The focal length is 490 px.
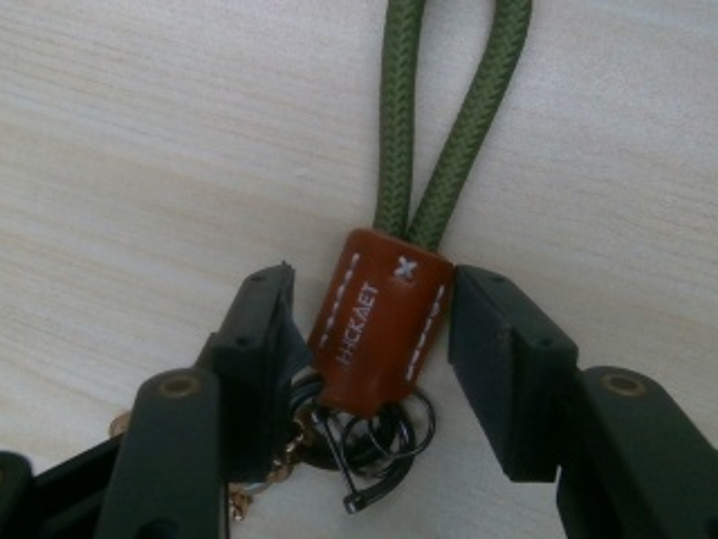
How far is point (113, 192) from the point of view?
11.7 centimetres

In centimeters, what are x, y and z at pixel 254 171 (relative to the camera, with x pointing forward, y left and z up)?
(11.5, 2.5, 2.3)

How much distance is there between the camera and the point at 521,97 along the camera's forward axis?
10.9 centimetres

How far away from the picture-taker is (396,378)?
0.11m

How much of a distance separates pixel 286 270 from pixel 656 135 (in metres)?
0.09

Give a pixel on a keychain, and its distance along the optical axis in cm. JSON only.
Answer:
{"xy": [382, 315], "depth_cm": 10.6}

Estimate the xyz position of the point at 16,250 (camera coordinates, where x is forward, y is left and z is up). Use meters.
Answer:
(0.120, 0.089, 0.005)

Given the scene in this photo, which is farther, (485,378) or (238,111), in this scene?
(238,111)

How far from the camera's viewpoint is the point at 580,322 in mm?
117

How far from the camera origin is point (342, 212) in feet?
0.38

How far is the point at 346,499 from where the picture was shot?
0.394ft

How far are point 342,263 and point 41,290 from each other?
80mm

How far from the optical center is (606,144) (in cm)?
11.0

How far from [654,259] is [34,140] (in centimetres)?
15.0

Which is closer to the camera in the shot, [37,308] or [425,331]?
[425,331]

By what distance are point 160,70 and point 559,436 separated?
4.38 inches

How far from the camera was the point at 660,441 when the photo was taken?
0.06 meters

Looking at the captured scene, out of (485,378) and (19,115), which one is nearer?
(485,378)
